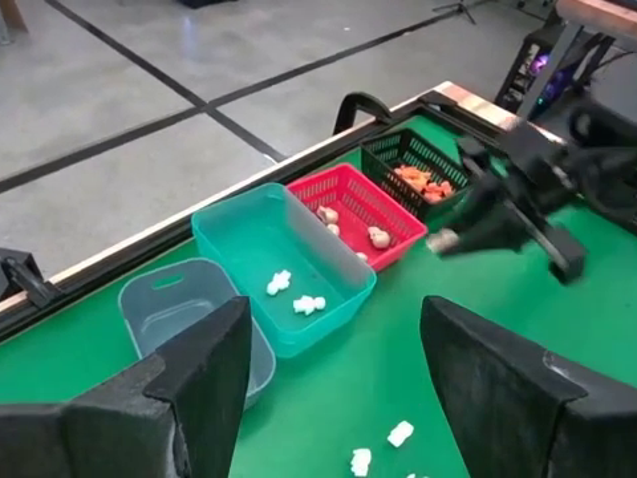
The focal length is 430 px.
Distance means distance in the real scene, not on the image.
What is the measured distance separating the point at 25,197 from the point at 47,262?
0.376 metres

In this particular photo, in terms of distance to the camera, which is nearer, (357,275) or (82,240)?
(357,275)

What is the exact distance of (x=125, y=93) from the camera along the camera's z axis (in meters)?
2.249

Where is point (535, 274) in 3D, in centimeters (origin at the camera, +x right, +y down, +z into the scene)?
(29.4, 4.8, 59.7)

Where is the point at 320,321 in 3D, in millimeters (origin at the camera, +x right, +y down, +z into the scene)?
(1, 78, 404)

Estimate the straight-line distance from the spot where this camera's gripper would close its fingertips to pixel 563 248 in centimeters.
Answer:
33.1

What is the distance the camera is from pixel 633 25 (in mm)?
1622

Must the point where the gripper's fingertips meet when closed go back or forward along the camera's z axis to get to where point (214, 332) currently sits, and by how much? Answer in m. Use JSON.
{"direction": "back", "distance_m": 0.027}

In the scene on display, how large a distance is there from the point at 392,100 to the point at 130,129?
1.540 meters

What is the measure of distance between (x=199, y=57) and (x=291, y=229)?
2.493 meters

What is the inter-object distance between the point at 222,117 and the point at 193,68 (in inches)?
21.62

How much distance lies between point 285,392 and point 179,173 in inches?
64.49

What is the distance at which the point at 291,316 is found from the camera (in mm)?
471

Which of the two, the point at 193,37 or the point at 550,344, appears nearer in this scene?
the point at 550,344

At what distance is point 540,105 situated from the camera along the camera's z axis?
248.0cm

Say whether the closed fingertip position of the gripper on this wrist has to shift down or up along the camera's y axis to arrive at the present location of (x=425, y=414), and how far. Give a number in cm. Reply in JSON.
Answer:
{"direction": "down", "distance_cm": 15.4}

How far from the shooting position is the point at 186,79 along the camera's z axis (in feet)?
8.041

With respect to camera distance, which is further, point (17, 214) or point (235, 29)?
point (235, 29)

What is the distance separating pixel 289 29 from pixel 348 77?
2.426 feet

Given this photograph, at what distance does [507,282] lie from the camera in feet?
1.892

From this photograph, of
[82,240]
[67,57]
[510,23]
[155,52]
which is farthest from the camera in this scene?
[510,23]

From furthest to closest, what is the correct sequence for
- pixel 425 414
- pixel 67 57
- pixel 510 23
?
pixel 510 23, pixel 67 57, pixel 425 414

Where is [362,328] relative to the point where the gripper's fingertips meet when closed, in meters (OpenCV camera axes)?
(0.044, 0.080, 0.375)

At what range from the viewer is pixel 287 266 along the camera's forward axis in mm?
522

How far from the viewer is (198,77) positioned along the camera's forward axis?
8.156 feet

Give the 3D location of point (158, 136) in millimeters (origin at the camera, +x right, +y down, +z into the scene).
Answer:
(-773, -495, 2041)

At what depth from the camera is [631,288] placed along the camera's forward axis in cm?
61.4
